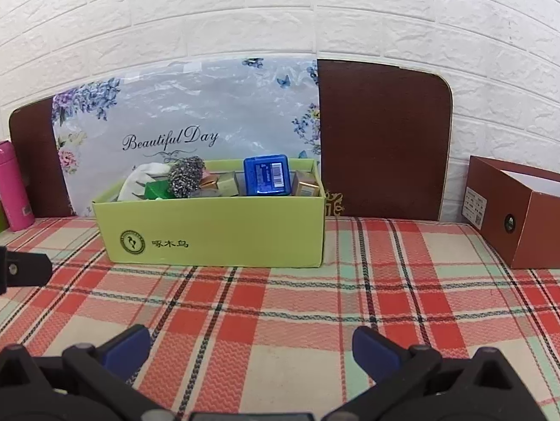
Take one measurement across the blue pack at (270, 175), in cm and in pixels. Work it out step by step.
Actual size ~ 5.9 cm
Endpoints: (244, 178), (290, 174)
Size in the image = sqrt((290 - 244)**2 + (178 - 174)**2) = 46 px
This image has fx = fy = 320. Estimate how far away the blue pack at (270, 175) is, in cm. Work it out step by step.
Distance = focal length * actual size / size in the image = 320 * 5.9 / 46 = 41.0 cm
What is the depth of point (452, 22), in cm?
32.2
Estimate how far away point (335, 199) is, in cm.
48.2
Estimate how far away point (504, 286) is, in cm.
29.1
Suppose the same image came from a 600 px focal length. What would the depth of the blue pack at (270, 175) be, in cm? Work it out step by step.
Distance = focal length * actual size / size in the image = 600 * 5.9 / 46 = 77.0 cm
